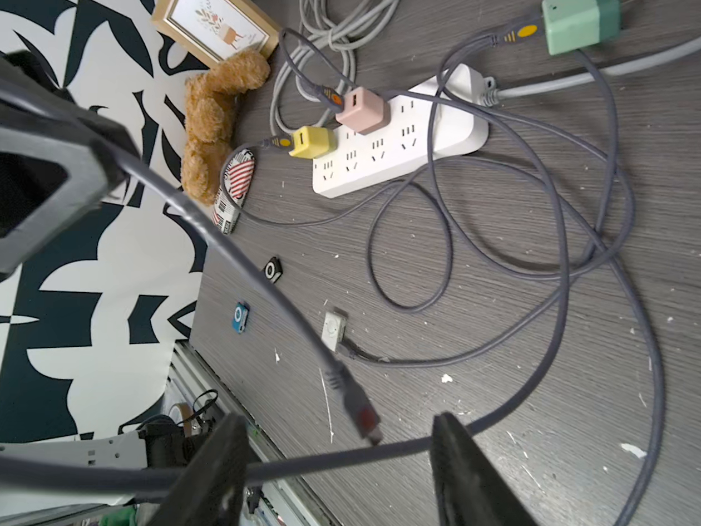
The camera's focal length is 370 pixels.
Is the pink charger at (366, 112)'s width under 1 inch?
no

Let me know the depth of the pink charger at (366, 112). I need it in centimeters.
37.9

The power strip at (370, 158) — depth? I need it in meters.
0.418

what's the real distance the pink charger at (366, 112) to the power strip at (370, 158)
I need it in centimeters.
5.5

